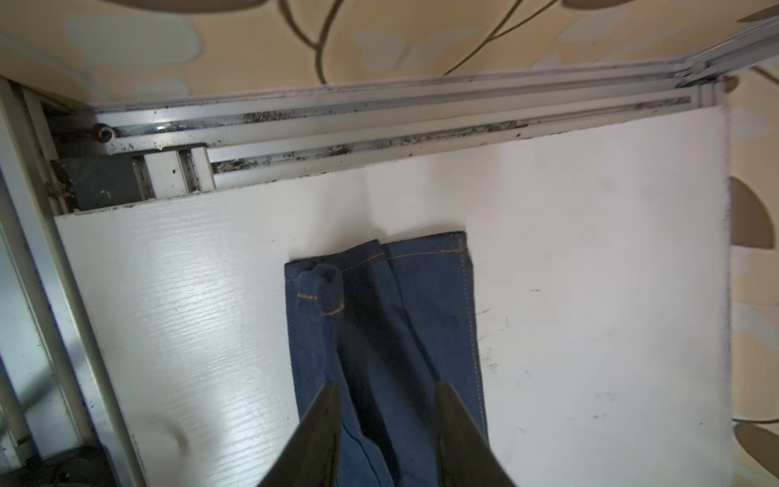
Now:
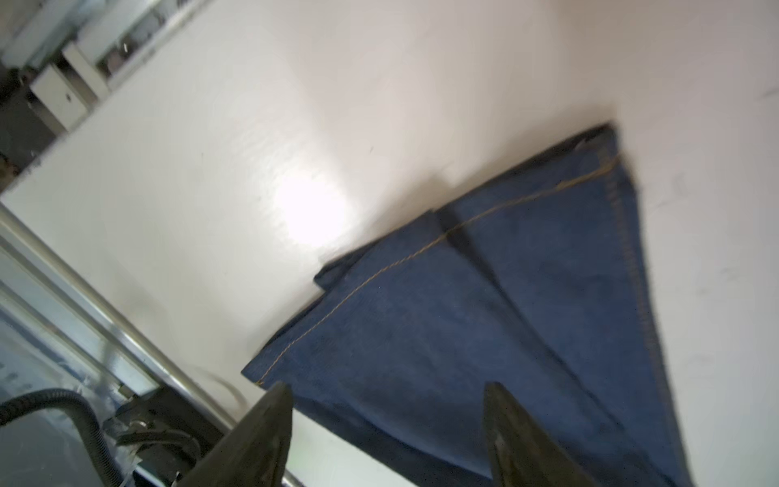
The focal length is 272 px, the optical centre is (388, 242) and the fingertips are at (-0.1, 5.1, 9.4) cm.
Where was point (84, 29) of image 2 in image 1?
[217, 145]
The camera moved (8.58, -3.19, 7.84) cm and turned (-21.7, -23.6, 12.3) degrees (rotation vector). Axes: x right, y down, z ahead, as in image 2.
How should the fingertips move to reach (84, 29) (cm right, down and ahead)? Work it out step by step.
Same point in image 1: (217, 145)
Lens distortion: small
With the camera's turn undone = (217, 145) rotated by (21.7, 23.6, -12.3) degrees = (303, 68)
Shift in x = 303 - 84 = 219 px
Pixels from centre = 303 - 388 = -85 px
Depth = (focal length × move right - pixels from centre × move ahead) / shift = (272 × 8.58 - (-85) × 7.84) / 219 = (2333.76 - (-666.4)) / 219 = 3000.16 / 219 = 13.7 cm
Right of the camera ≈ -15.4 cm
Down from the camera ≈ -10.1 cm
Offset = (right, down, depth) - fingertips = (-15.4, -10.1, 13.7) - (-0.1, 5.1, 9.4) = (-15.3, -15.2, 4.3) cm
Between the fingers? no
